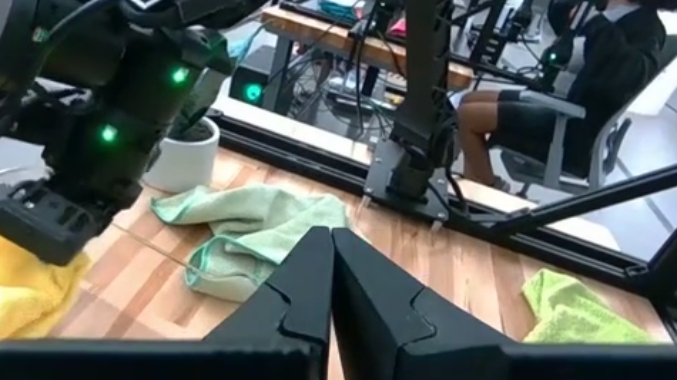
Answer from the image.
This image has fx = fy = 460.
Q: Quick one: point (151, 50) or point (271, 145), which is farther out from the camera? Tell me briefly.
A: Comparing point (271, 145) with point (151, 50), the object at greater depth is point (271, 145).
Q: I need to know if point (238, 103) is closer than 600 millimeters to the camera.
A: No.
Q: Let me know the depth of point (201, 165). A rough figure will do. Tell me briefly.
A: From the viewpoint of this photo, point (201, 165) is 576 millimeters away.
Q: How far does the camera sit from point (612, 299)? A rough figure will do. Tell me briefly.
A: The depth of point (612, 299) is 666 millimeters.
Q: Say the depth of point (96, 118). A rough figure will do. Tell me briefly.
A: The estimated depth of point (96, 118) from the camera is 259 millimeters.
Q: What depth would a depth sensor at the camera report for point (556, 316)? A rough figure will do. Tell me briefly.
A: Looking through the camera, point (556, 316) is about 547 millimeters away.
